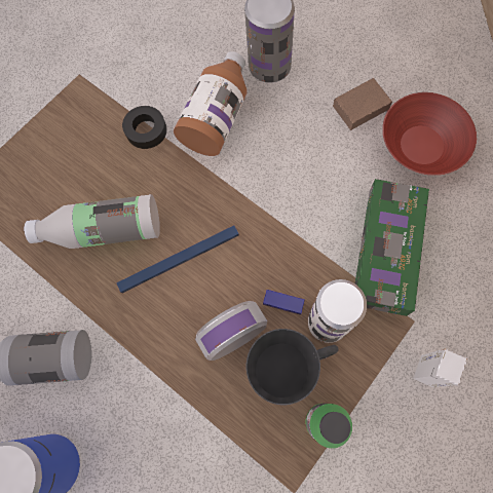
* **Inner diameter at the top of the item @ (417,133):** 5 in
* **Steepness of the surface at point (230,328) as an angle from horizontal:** 0 deg
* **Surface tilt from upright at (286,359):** 90 deg
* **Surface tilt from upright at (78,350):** 1 deg
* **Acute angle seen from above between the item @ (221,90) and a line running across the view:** 68 deg
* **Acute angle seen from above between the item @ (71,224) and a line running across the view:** 7 deg
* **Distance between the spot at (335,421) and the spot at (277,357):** 6 in
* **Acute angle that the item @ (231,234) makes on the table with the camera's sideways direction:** 27 deg
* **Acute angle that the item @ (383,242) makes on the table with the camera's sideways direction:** 78 deg
